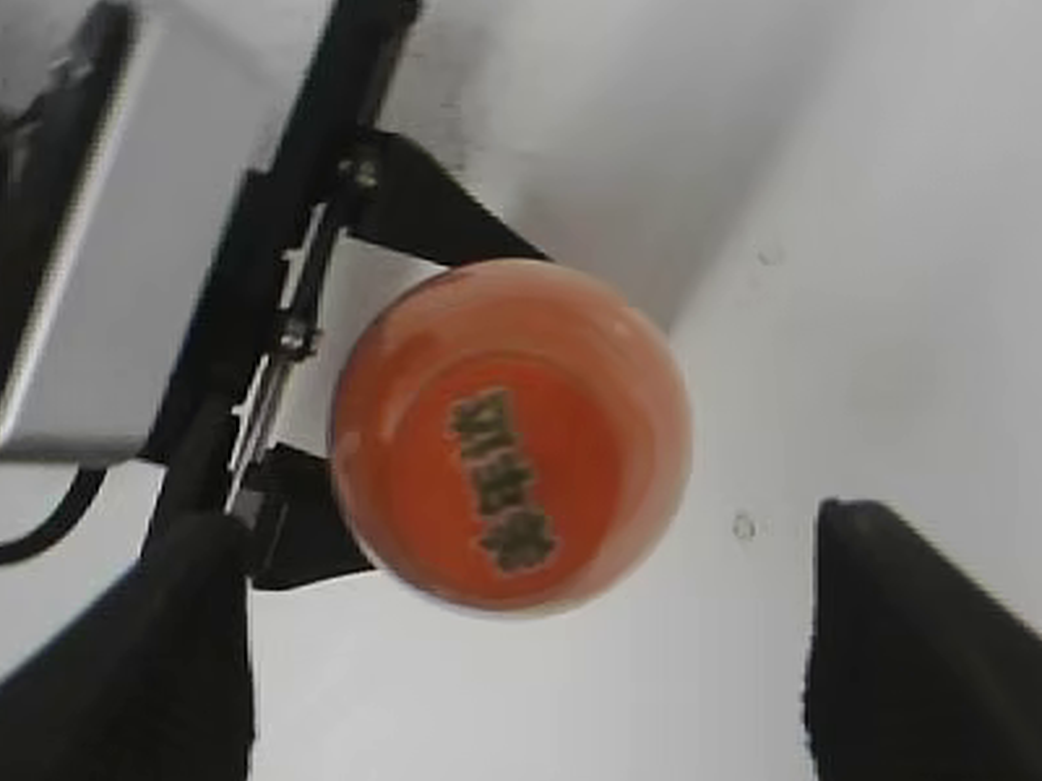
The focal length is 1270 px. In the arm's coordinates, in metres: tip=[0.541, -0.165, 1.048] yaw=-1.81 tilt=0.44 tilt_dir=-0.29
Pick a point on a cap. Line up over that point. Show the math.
Cap: pixel (506, 438)
Going straight down, the gripper lands at: (530, 571)
Error right in the image ≈ -0.003 m
Error up in the image ≈ 0.015 m
Image right, in the arm's axes = (cos(yaw), sin(yaw)) = (cos(-1.81), sin(-1.81)) = (-0.237, -0.972)
Image up, in the arm's axes = (-sin(yaw), cos(yaw)) = (0.972, -0.237)
Move = error right × image right + error up × image up = -0.003 × (-0.237, -0.972) + 0.015 × (0.972, -0.237) = (0.015, -0.001) m
New position = tip + move = (0.541, -0.165) + (0.015, -0.001) = (0.556, -0.166) m
Length of the move = √(0.015² + (-0.001)²) = 0.015 m
Lined up before the move (within 0.02 m)? 0.015 < 0.02, so yes
